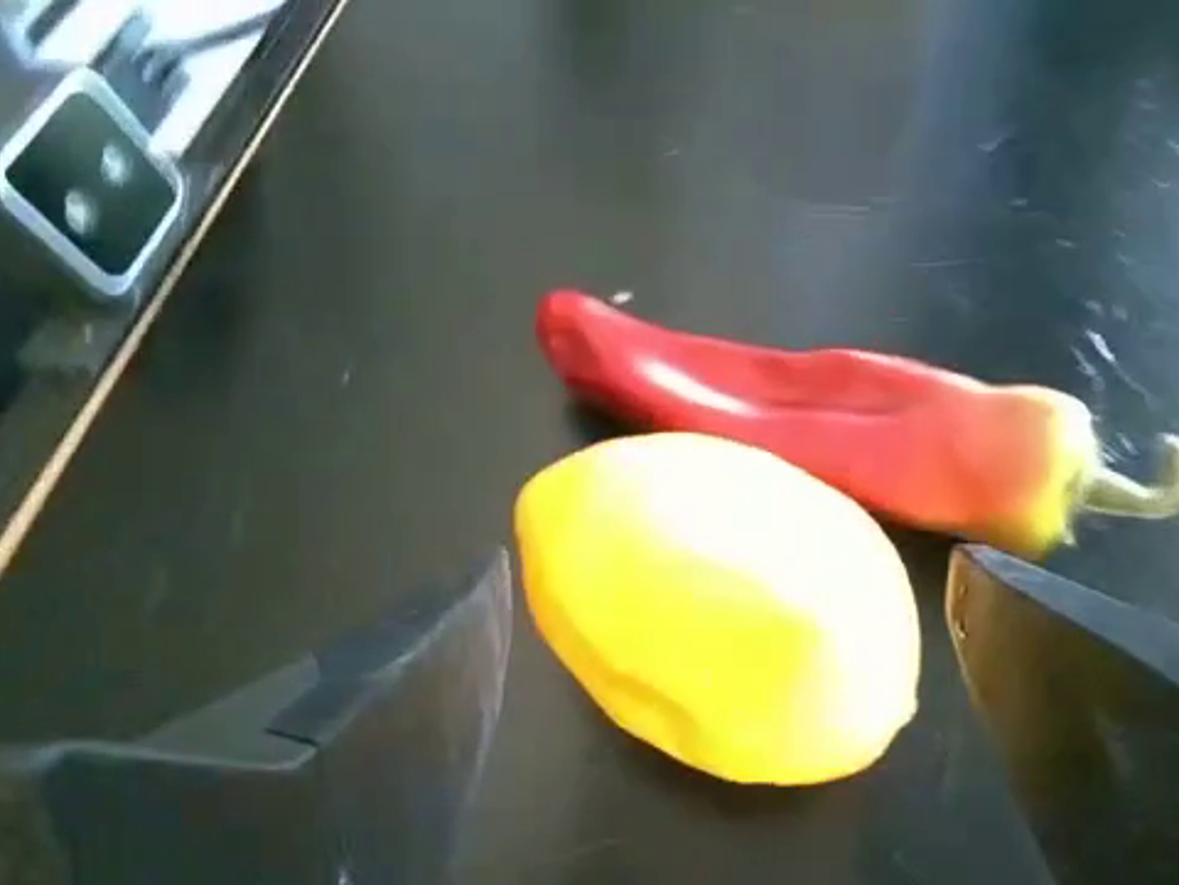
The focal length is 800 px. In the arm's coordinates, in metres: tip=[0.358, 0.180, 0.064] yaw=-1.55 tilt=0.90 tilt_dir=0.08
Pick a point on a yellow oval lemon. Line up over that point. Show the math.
Yellow oval lemon: at (723, 603)
Where the gripper would land: (743, 627)
Gap right in the picture ~ -0.003 m
Gap up in the picture ~ 0.004 m
Picture right, in the arm's axes = (cos(yaw), sin(yaw)) = (cos(-1.55), sin(-1.55)) = (0.021, -1.000)
Picture up, in the arm's axes = (-sin(yaw), cos(yaw)) = (1.000, 0.021)
Move = gap right * picture right + gap up * picture up = -0.003 * (0.021, -1.000) + 0.004 * (1.000, 0.021) = (0.004, 0.003) m
Target = tip + move = (0.358, 0.180) + (0.004, 0.003) = (0.362, 0.183) m
Distance to move = sqrt(0.004**2 + 0.003**2) = 0.005 m
Already lined up (within 0.02 m)? 0.005 < 0.02, so yes
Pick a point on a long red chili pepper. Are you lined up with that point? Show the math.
Long red chili pepper: at (853, 431)
Where the gripper would land: (743, 627)
Gap right in the picture ~ 0.024 m
Gap up in the picture ~ 0.045 m
Picture right, in the arm's axes = (cos(yaw), sin(yaw)) = (cos(-1.55), sin(-1.55)) = (0.021, -1.000)
Picture up, in the arm's axes = (-sin(yaw), cos(yaw)) = (1.000, 0.021)
Move = gap right * picture right + gap up * picture up = 0.024 * (0.021, -1.000) + 0.045 * (1.000, 0.021) = (0.046, -0.023) m
Target = tip + move = (0.358, 0.180) + (0.046, -0.023) = (0.404, 0.157) m
Distance to move = sqrt(0.046**2 + (-0.023)**2) = 0.051 m
Lined up (within 0.02 m)? 0.051 >= 0.02, so no
